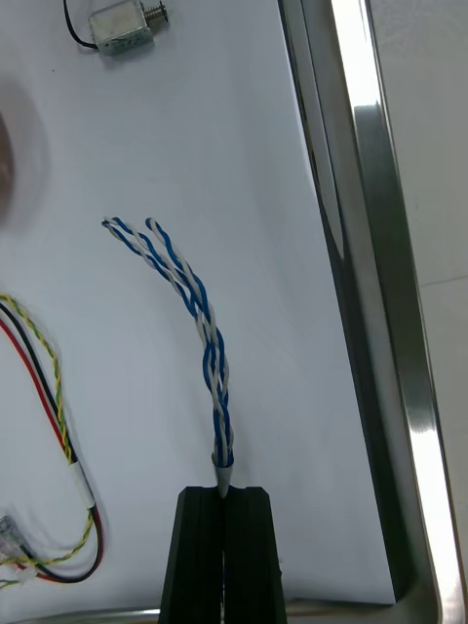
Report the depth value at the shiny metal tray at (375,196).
approx. 12.3 cm
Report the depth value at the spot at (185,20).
approx. 14.6 cm
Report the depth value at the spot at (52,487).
approx. 19.2 cm
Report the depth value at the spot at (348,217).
approx. 14.1 cm
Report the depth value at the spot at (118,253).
approx. 16.6 cm
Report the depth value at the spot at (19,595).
approx. 20.6 cm
